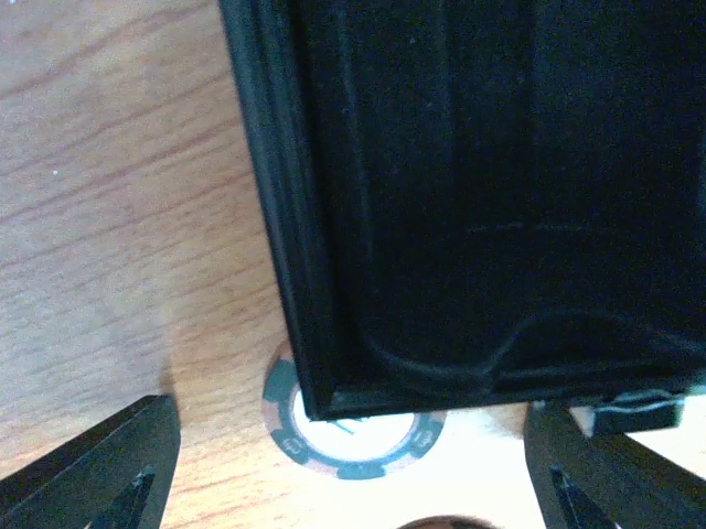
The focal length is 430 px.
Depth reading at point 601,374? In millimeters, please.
48 millimetres
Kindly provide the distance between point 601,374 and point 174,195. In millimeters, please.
73 millimetres
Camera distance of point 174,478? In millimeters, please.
105 millimetres
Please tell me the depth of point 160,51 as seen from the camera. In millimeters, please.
71 millimetres
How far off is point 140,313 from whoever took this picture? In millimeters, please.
89 millimetres
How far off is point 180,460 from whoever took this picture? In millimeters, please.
103 millimetres
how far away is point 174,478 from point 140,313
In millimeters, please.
45 millimetres
